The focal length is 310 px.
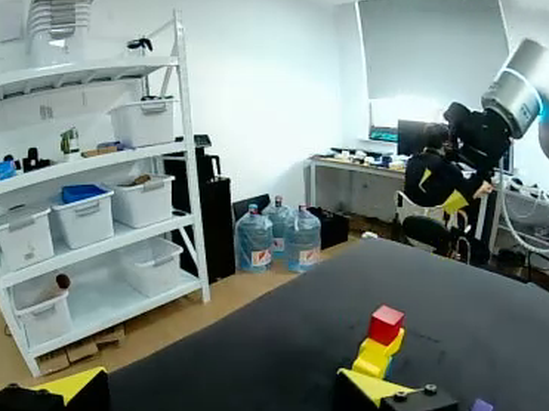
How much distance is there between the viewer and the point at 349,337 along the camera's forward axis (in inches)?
17.82

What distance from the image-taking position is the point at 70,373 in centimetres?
106.8

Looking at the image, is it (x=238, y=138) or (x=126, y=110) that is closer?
(x=126, y=110)

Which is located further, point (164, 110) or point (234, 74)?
point (234, 74)

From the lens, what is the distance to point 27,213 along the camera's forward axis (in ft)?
3.459

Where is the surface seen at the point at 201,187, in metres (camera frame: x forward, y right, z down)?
(1.833, -0.429, -0.116)

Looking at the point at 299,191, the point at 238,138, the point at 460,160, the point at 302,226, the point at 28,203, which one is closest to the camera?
the point at 460,160

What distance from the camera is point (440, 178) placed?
479 millimetres

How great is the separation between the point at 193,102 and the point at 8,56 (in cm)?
123.8

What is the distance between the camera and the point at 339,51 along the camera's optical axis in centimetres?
310.5

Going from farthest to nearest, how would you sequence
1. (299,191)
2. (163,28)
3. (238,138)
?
(299,191) → (238,138) → (163,28)

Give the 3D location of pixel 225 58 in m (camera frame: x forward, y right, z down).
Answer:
(2.127, -0.314, -1.109)

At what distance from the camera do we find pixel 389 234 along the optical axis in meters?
2.747

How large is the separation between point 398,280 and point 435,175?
26.1cm

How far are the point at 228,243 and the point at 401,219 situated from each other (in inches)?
44.02

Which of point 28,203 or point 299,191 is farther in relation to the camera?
point 299,191

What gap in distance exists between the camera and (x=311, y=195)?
3002 millimetres

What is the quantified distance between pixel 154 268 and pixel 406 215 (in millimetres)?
1462

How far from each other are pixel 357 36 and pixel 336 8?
0.433 metres

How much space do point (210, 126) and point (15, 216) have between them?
4.623ft

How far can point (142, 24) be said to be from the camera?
1627 mm

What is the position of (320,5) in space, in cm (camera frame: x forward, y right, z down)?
(282.4, 57.9, -215.8)

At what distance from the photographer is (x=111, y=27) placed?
1.484 meters
